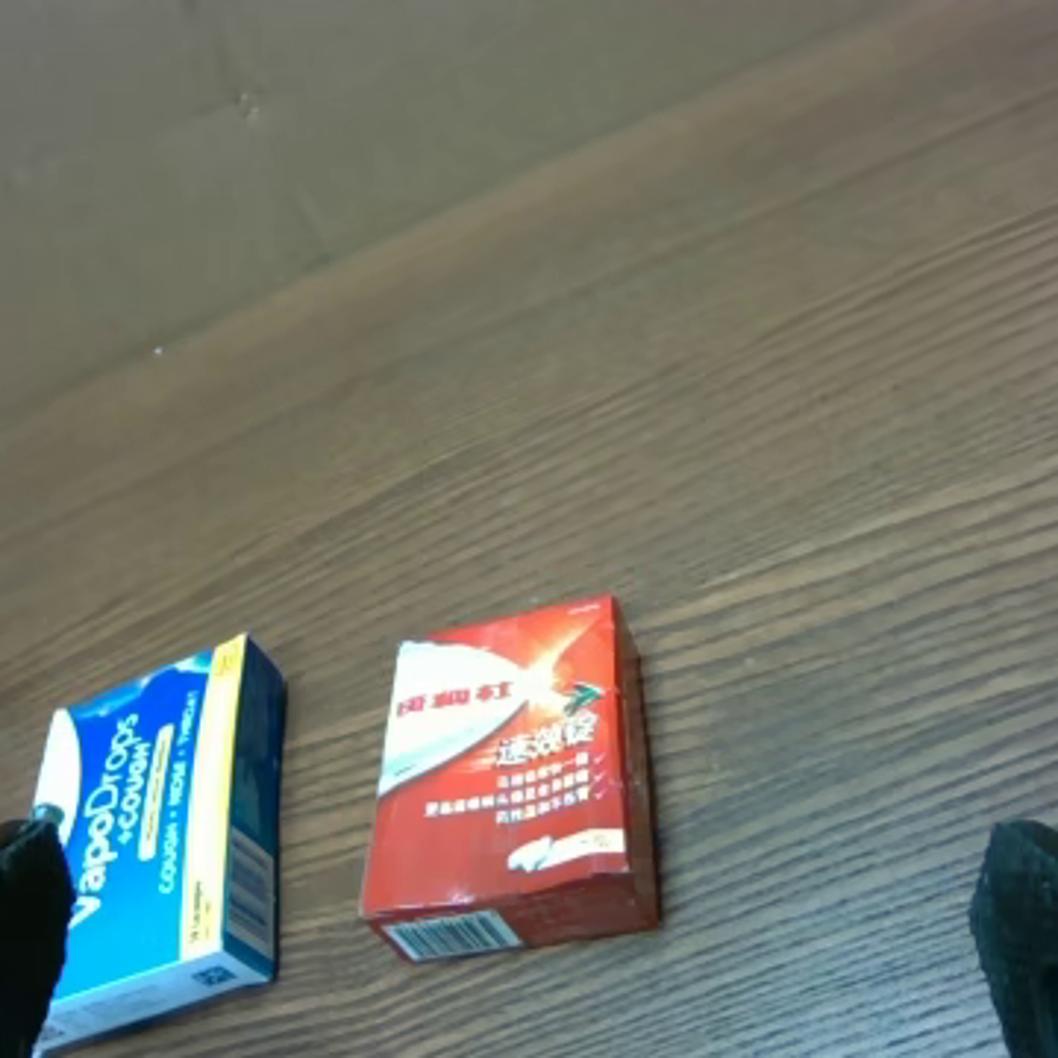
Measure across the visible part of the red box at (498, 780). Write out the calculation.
Actual span ≈ 9.1 cm
Endpoints: (480, 623), (518, 947)
Apparent span = √((518 - 480)² + (947 - 623)²) = 326 px
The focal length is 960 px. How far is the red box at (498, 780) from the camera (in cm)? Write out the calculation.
Depth = focal length · actual span / apparent span = 960 · 9.1 / 326 = 26.8 cm
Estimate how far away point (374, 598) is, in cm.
37.0
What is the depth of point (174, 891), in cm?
26.8
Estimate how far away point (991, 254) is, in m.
0.37
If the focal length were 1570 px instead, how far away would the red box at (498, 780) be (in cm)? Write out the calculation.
Depth = focal length · actual span / apparent span = 1570 · 9.1 / 326 = 43.8 cm
